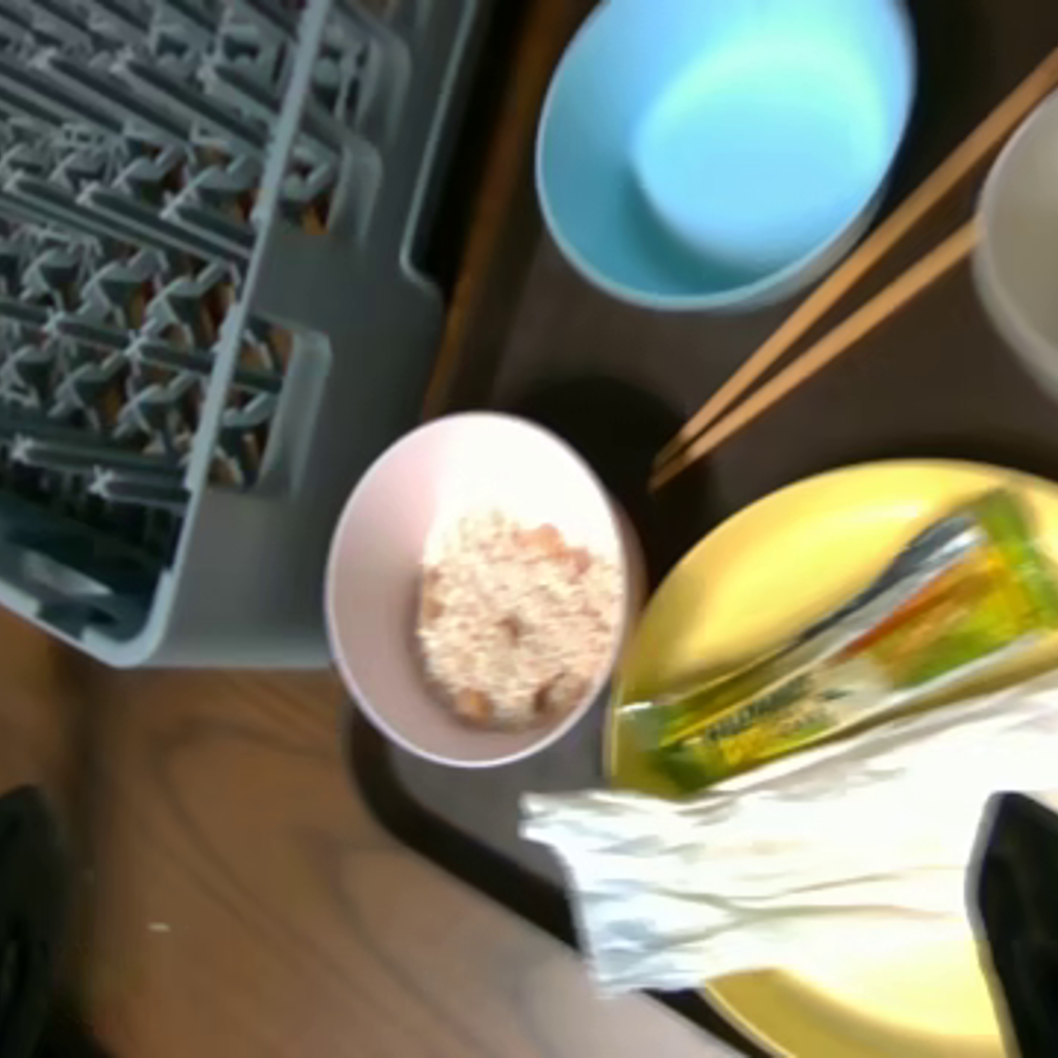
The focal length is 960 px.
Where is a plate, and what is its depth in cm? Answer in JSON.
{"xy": [783, 562], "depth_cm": 31.4}
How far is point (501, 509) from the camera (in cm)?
35.9
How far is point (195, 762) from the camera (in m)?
0.451
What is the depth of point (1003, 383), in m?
0.290
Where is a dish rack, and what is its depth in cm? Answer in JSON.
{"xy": [51, 312], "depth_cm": 49.2}
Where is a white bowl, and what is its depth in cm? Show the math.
Position in the image: (480, 459)
Edge pixels: (415, 749), (541, 429)
Span in the image = √((541 - 415)² + (749 - 429)²) = 344 px
Real span ≈ 12.2 cm
Depth = focal length · real span / span in the image = 960 · 12.2 / 344 = 34.0 cm
